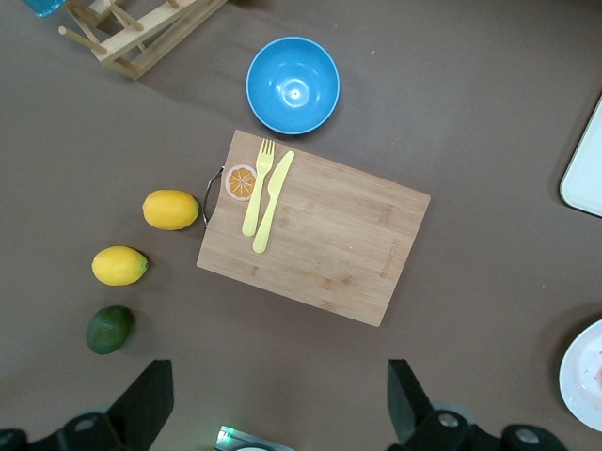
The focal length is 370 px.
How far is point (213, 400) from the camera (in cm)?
66.9
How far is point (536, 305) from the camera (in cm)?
61.4
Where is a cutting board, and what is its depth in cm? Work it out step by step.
Pixel: (315, 230)
Opposite edges: (218, 198), (404, 261)
Size in pixels = √((404 - 218)² + (261 - 198)²) = 196 px
Real size ≈ 32.2 cm
Distance = focal length · real size / size in pixels = 370 · 32.2 / 196 = 60.8 cm
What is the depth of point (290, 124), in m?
0.557
